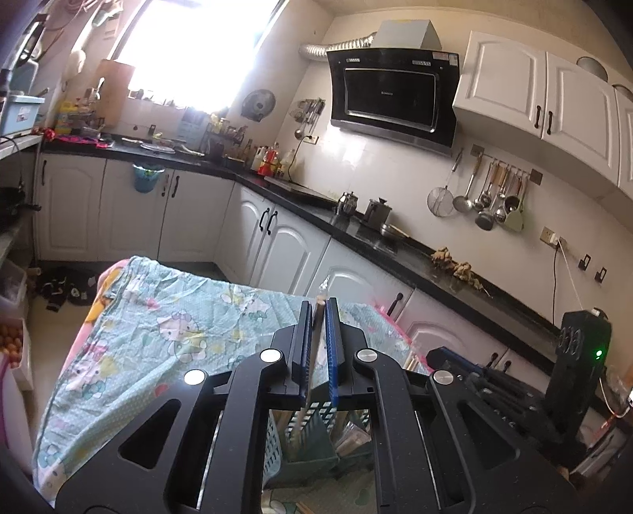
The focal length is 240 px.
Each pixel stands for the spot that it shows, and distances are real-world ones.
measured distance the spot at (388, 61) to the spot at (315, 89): 37.3 inches
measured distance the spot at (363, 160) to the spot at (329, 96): 28.3 inches
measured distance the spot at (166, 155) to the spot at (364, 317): 51.4 inches
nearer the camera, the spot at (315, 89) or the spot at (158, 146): the spot at (158, 146)
